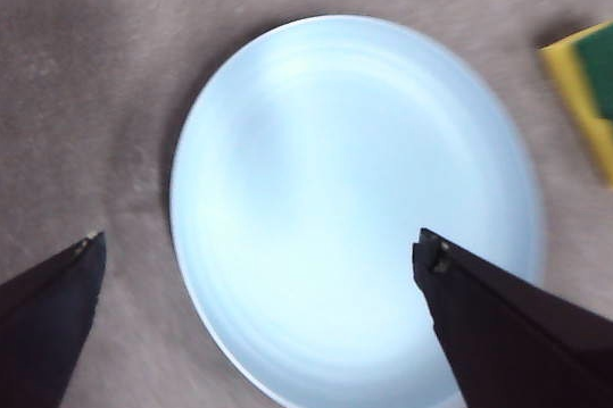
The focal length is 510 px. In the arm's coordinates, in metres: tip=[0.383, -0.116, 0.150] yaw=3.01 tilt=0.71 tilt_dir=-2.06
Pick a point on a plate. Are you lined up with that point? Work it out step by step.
Plate: pixel (345, 134)
Going straight down, the gripper lands at: (192, 272)
Offset right in the picture ~ 0.088 m
Offset up in the picture ~ 0.078 m
Picture right, in the arm's axes = (cos(yaw), sin(yaw)) = (cos(3.01), sin(3.01)) = (-0.991, 0.131)
Picture up, in the arm's axes = (-sin(yaw), cos(yaw)) = (-0.131, -0.991)
Move = offset right * picture right + offset up * picture up = 0.088 * (-0.991, 0.131) + 0.078 * (-0.131, -0.991) = (-0.097, -0.066) m
Target = tip + move = (0.383, -0.116) + (-0.097, -0.066) = (0.286, -0.182) m
Distance to move = sqrt((-0.097)**2 + (-0.066)**2) = 0.117 m
Lined up (within 0.02 m)? 0.117 >= 0.02, so no
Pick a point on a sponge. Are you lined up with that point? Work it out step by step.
Sponge: pixel (577, 60)
Going straight down, the gripper lands at: (192, 272)
Offset right in the picture ~ 0.251 m
Offset up in the picture ~ 0.139 m
Picture right, in the arm's axes = (cos(yaw), sin(yaw)) = (cos(3.01), sin(3.01)) = (-0.991, 0.131)
Picture up, in the arm's axes = (-sin(yaw), cos(yaw)) = (-0.131, -0.991)
Move = offset right * picture right + offset up * picture up = 0.251 * (-0.991, 0.131) + 0.139 * (-0.131, -0.991) = (-0.267, -0.105) m
Target = tip + move = (0.383, -0.116) + (-0.267, -0.105) = (0.116, -0.221) m
Distance to move = sqrt((-0.267)**2 + (-0.105)**2) = 0.287 m
Lined up (within 0.02 m)? 0.287 >= 0.02, so no
